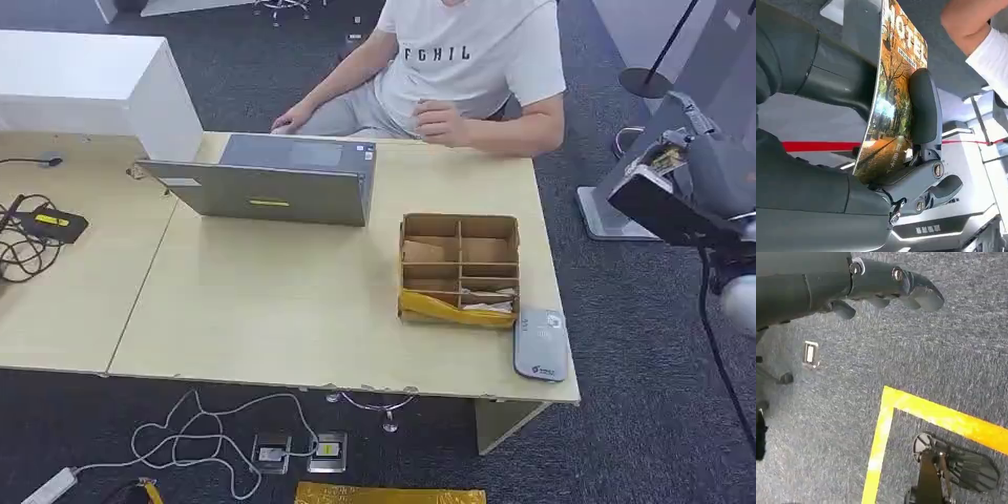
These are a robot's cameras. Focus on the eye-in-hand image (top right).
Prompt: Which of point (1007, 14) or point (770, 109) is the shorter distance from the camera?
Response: Point (1007, 14)

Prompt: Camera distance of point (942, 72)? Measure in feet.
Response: 9 feet

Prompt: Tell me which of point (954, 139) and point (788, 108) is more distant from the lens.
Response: Point (954, 139)

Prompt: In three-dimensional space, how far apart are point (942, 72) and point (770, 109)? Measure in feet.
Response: 7 feet

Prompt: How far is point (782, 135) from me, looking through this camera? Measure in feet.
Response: 12 feet

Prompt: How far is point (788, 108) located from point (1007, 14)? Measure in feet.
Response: 8 feet

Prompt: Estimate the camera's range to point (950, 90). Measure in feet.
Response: 11 feet

